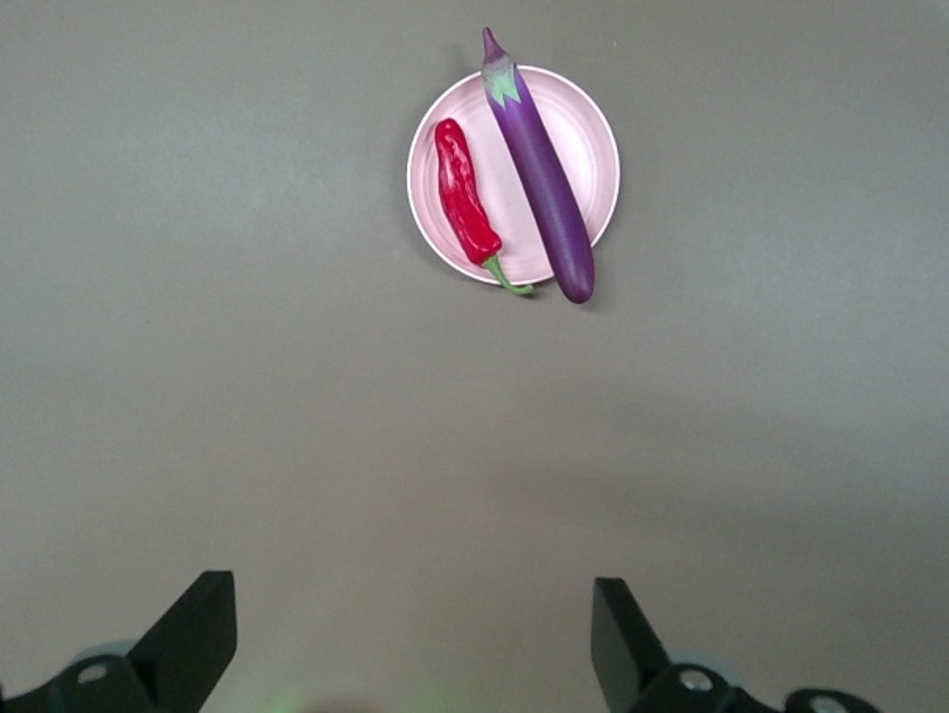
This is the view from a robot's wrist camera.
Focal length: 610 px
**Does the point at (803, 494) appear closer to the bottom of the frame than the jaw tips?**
No.

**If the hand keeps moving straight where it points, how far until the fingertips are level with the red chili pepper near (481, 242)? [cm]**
Roughly 41.9 cm ahead of the tips.

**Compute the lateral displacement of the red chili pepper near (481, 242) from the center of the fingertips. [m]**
About 0.036 m right.

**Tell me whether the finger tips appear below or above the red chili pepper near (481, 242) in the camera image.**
In the camera image, the finger tips are below the red chili pepper near (481, 242).

